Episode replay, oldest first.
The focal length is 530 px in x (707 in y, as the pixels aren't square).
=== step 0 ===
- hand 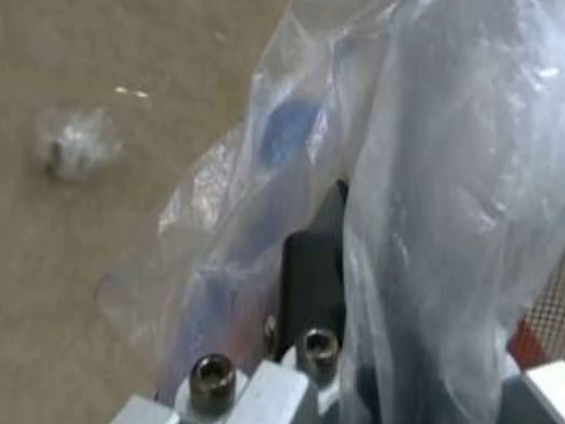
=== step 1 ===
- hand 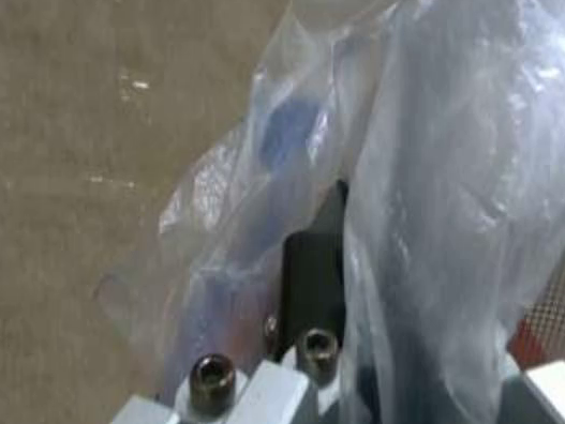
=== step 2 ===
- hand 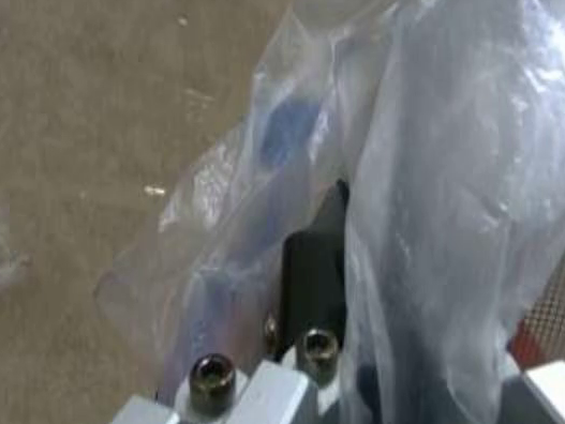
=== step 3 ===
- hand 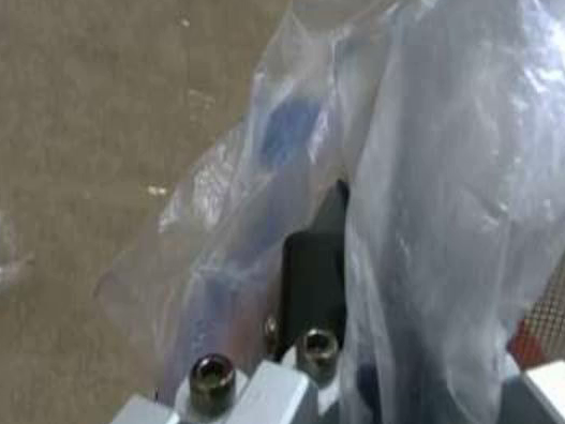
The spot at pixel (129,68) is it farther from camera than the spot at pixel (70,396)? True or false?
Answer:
True.
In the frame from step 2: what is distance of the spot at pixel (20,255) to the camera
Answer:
Roughly 0.558 m.
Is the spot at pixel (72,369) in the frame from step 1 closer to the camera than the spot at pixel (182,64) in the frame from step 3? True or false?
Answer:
True.
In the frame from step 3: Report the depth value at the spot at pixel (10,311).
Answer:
Roughly 0.527 m.
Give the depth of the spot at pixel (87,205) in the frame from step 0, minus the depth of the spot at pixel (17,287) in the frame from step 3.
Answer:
0.138 m.
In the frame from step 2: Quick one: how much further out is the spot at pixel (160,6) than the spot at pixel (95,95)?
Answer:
Roughly 0.176 m.
